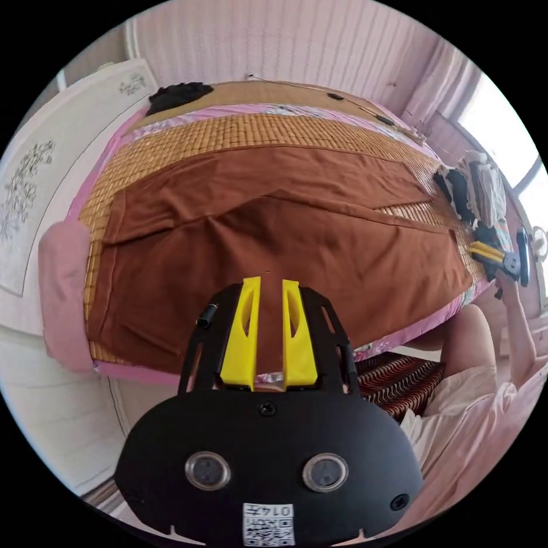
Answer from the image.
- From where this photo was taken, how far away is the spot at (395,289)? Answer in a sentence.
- In camera coordinates, the spot at (395,289) has a depth of 32.6 cm.
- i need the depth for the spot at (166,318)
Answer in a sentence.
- The camera sees the spot at (166,318) at a depth of 24.8 cm.
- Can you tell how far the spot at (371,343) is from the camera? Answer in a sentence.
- The photo places the spot at (371,343) at a depth of 29.9 cm.
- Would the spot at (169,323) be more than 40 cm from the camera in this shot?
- No
